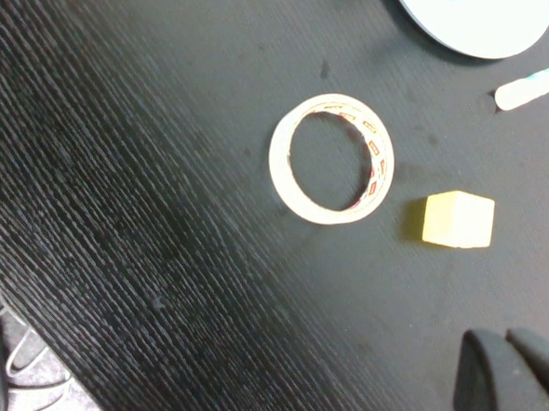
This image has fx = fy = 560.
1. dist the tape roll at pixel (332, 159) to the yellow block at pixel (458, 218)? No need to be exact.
11 cm
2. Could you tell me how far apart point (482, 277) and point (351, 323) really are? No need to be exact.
14 cm
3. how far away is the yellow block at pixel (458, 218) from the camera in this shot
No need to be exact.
45 cm
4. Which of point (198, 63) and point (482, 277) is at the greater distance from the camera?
point (482, 277)
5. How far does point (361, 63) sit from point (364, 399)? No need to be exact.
28 cm
